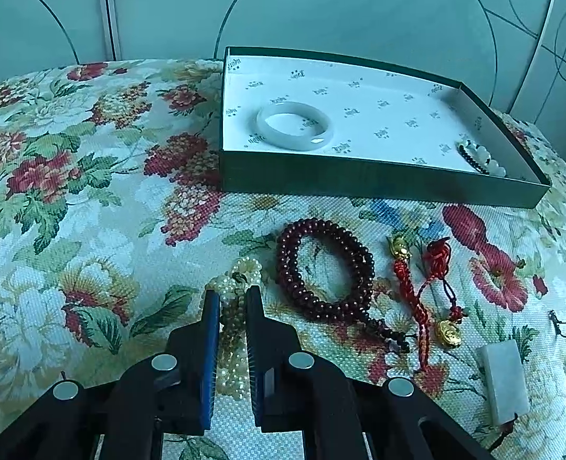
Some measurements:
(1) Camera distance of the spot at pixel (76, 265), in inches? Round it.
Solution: 6 inches or so.
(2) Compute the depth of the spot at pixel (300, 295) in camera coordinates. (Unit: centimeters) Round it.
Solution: 17 centimeters or so.
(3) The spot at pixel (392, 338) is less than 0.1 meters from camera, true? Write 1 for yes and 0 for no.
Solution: 0
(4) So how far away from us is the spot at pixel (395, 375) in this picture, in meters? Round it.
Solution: 0.15 meters from the camera.
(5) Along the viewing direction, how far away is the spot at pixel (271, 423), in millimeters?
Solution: About 64 millimeters.
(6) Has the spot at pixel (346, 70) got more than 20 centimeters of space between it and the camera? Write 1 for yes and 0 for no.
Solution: 1
